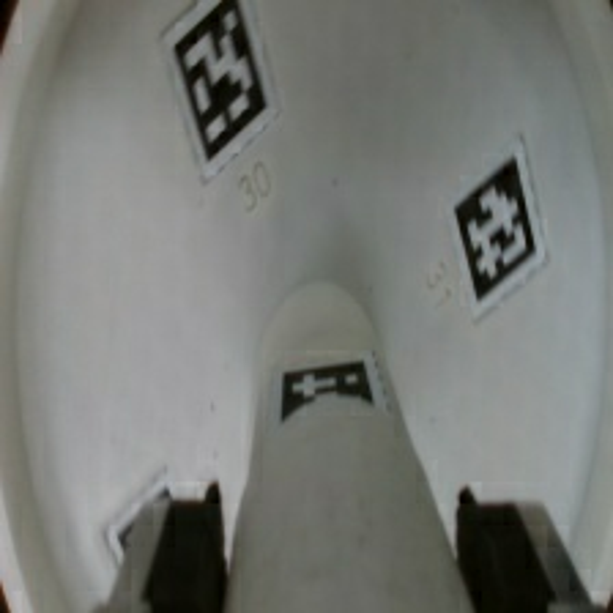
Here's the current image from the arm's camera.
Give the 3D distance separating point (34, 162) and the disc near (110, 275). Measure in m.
about 0.028 metres
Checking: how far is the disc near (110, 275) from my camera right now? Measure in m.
about 0.135 metres
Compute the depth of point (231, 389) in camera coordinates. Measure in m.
about 0.143 metres
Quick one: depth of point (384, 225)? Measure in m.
about 0.137 metres
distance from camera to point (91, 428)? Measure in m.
about 0.142 metres
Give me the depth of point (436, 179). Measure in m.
about 0.136 metres
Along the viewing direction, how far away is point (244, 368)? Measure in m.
about 0.142 metres
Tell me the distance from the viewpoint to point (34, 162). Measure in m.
about 0.128 metres
